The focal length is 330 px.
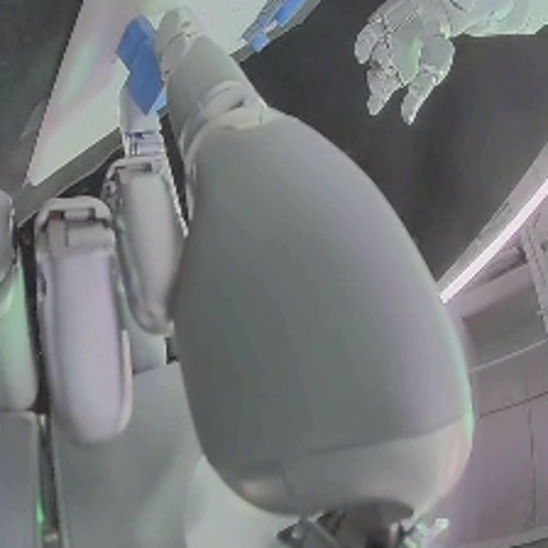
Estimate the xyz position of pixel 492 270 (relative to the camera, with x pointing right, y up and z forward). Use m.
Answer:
(2.056, -0.084, 2.817)

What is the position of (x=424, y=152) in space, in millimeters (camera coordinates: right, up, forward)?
(605, 350, 1206)

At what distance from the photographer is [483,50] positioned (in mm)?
1030

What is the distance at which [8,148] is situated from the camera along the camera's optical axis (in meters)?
0.10

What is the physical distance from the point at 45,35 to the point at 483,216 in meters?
1.63

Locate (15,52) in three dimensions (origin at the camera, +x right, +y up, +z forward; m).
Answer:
(-0.072, 0.046, 0.063)

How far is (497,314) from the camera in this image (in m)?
2.77

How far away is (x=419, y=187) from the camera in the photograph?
49.86 inches

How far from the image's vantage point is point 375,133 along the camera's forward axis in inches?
45.37

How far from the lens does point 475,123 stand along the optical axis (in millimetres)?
1164

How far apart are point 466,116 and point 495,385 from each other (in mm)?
2213

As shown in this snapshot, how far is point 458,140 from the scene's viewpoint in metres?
1.19

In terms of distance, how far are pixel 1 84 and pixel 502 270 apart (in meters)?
3.52

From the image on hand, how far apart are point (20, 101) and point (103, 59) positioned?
0.117ft

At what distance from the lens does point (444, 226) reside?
135.4 cm

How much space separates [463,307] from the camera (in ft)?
9.52
